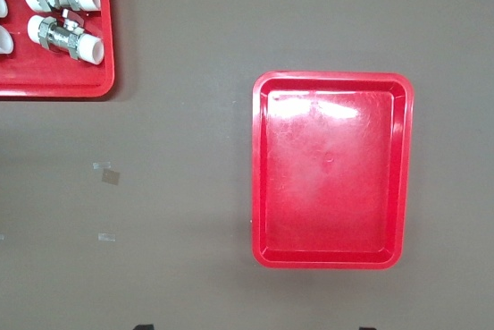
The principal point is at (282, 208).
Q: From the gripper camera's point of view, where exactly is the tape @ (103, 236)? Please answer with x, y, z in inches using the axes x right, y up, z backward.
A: (-13.1, -2.0, -25.0)
